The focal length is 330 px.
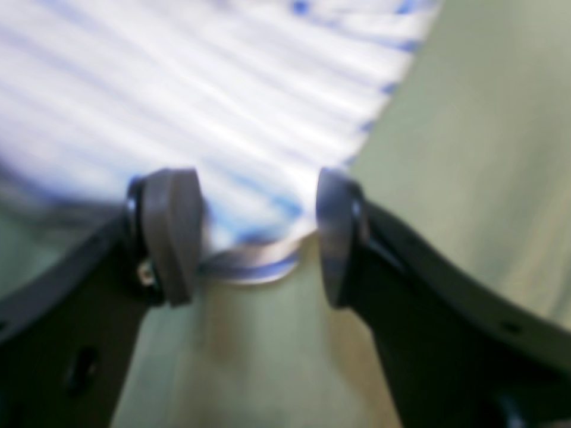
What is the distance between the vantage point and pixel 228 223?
0.14 meters

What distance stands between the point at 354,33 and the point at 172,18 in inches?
3.11

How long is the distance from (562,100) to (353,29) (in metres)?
0.10

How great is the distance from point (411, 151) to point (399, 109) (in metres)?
0.02

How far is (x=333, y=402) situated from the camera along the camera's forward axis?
0.14 meters

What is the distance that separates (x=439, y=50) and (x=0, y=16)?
0.19 m

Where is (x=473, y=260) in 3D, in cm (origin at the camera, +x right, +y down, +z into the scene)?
(8.3, 2.1, 15.3)

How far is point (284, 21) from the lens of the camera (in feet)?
0.47

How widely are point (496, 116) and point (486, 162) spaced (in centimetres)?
2.2

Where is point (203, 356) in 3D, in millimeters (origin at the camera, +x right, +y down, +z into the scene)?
(-35, 61, 137)

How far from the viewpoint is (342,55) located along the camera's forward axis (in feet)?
0.48

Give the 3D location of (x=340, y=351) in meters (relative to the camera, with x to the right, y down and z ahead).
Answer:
(0.024, 0.061, 0.148)

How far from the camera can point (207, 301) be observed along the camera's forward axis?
0.14 m

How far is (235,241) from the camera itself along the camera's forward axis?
0.14 m

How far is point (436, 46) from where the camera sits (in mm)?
152

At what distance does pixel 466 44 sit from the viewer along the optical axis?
0.502ft

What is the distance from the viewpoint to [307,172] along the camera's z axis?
143 mm

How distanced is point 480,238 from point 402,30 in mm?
99
